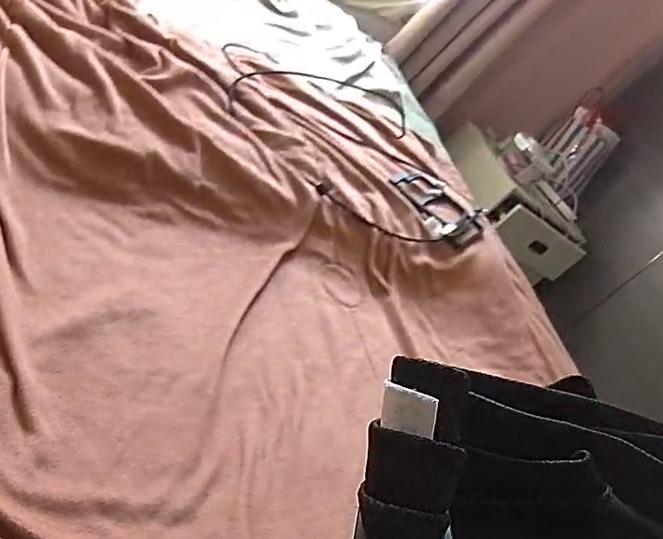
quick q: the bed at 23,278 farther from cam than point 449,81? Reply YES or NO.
NO.
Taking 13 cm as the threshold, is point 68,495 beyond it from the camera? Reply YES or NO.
YES.
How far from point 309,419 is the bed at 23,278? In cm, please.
23.6 cm.
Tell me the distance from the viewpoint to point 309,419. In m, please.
0.422 m.
